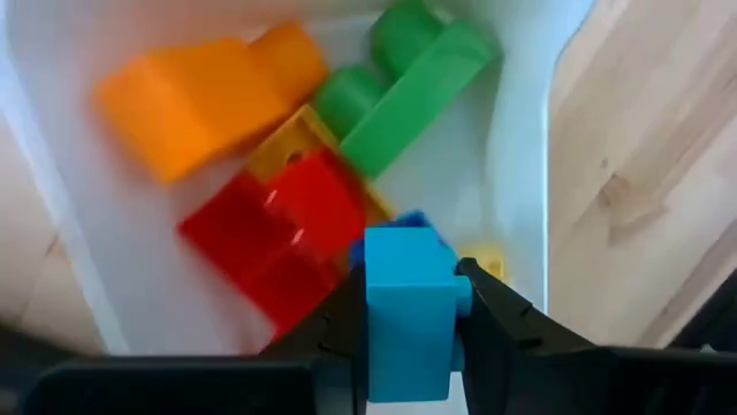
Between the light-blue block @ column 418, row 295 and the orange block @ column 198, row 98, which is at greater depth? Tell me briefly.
The orange block, I'd say.
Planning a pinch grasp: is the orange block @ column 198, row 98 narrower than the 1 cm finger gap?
No
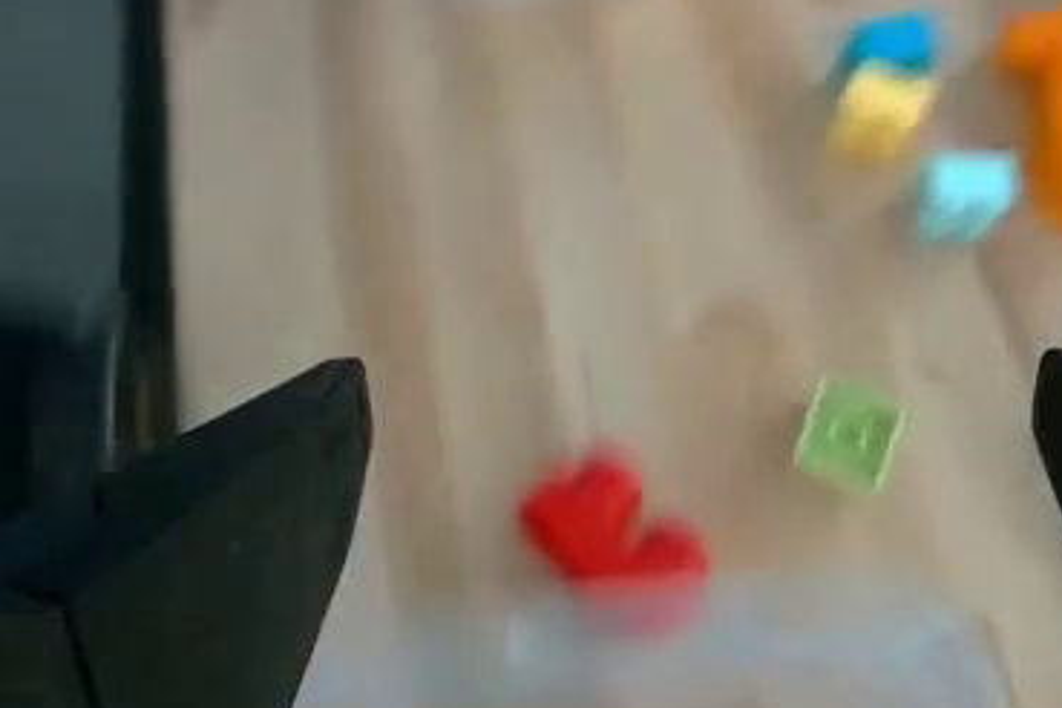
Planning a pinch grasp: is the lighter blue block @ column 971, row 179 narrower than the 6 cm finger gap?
Yes
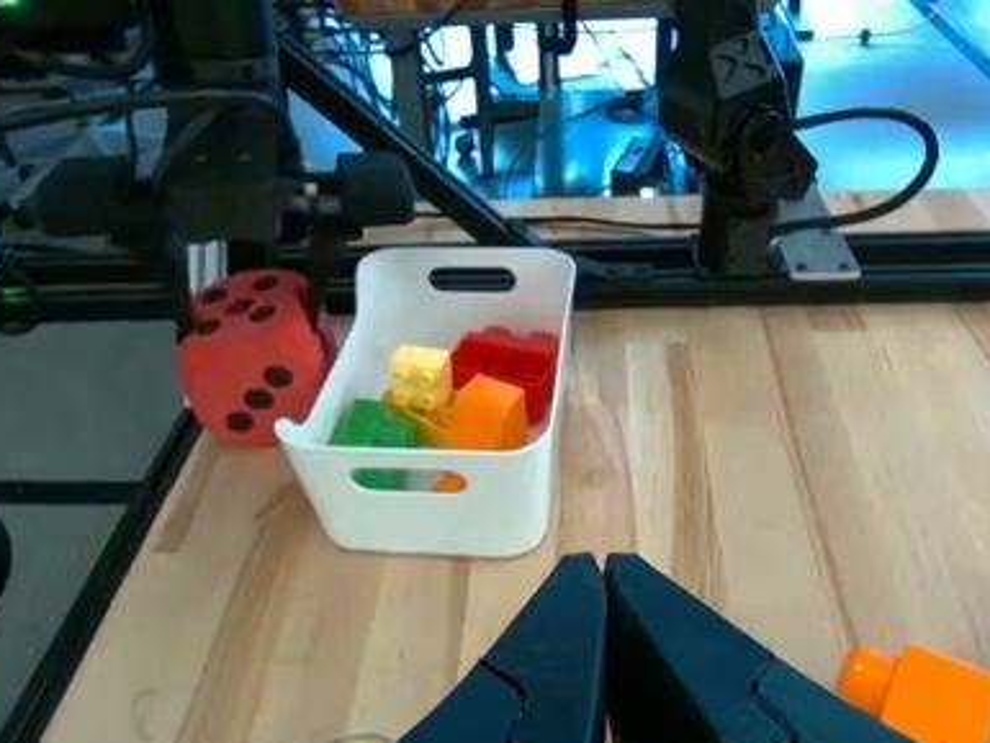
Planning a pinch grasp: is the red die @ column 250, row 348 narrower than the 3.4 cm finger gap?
No
